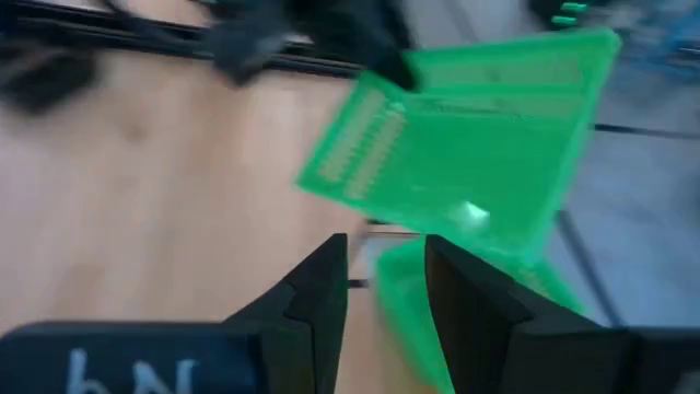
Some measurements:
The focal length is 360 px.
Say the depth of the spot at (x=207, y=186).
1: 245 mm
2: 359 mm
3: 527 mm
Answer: 3
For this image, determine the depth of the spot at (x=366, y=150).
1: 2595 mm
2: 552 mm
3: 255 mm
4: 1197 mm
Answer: 3
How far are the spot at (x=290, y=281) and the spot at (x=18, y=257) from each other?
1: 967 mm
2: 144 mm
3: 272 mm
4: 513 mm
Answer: 4
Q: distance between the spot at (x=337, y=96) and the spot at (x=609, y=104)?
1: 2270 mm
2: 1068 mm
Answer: 1
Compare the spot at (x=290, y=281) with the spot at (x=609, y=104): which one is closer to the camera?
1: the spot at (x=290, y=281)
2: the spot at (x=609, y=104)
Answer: 1
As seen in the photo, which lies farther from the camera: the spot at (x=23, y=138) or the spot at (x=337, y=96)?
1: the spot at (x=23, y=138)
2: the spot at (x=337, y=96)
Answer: 2
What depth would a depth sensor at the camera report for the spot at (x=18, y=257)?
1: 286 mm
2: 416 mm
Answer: 2
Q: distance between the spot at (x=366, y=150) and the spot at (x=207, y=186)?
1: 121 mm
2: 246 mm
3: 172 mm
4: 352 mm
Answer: 4
